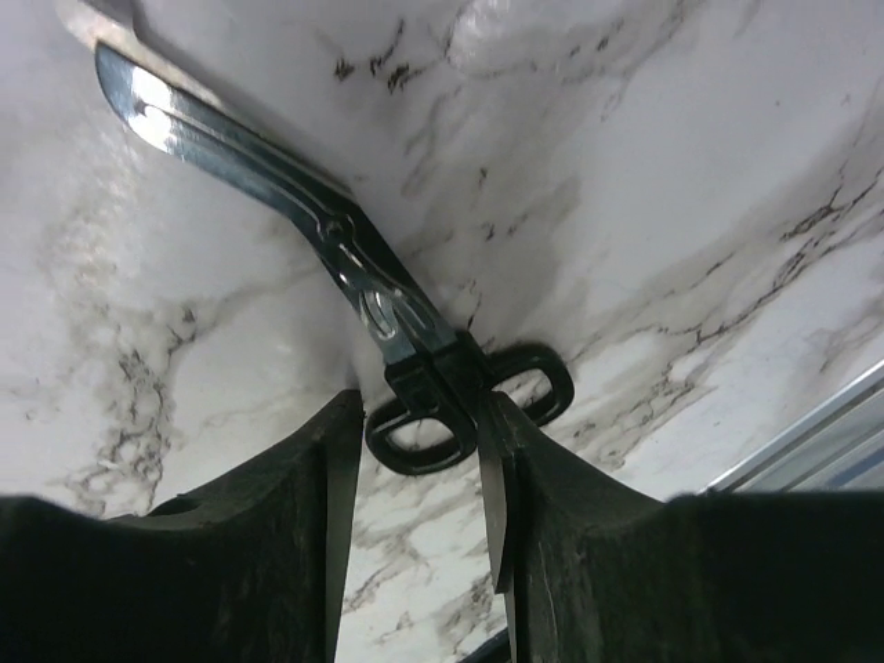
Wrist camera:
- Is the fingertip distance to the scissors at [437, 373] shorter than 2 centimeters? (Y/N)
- Y
